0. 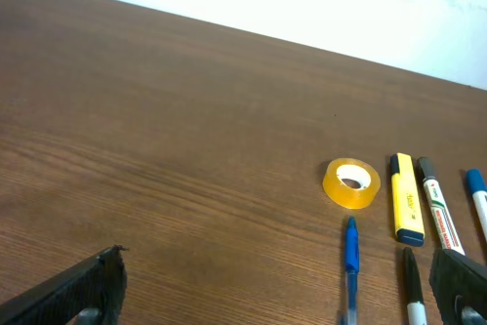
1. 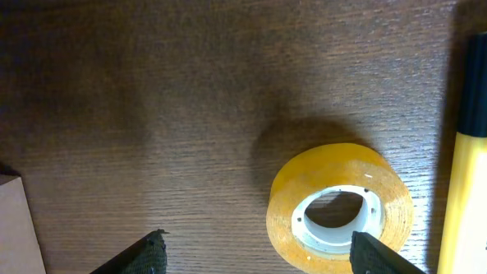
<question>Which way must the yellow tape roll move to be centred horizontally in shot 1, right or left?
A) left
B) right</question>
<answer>A) left</answer>
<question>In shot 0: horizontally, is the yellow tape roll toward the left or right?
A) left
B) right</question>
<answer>B) right</answer>
